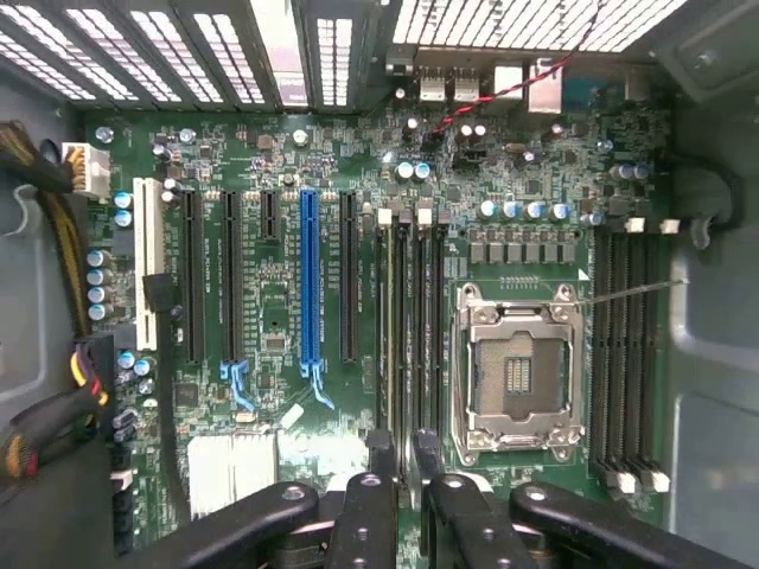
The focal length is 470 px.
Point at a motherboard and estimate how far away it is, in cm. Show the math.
Position in the image: (381, 272)
Endpoints: (117, 344), (665, 321)
Size in pixels = √((665 − 117)² + (344 − 321)²) = 548 px
Physical size ≈ 30.5 cm
Depth = focal length × physical size ÷ size in pixels = 470 × 30.5 ÷ 548 = 26.2 cm
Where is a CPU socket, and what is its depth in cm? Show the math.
Position in the image: (515, 350)
Endpoints: (515, 301), (517, 449)
Size in pixels = √((517 − 515)² + (449 − 301)²) = 148 px
Physical size ≈ 8.3 cm
Depth = focal length × physical size ÷ size in pixels = 470 × 8.3 ÷ 148 = 26.4 cm
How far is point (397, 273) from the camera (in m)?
0.254
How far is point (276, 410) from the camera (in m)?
0.254
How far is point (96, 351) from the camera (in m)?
0.228
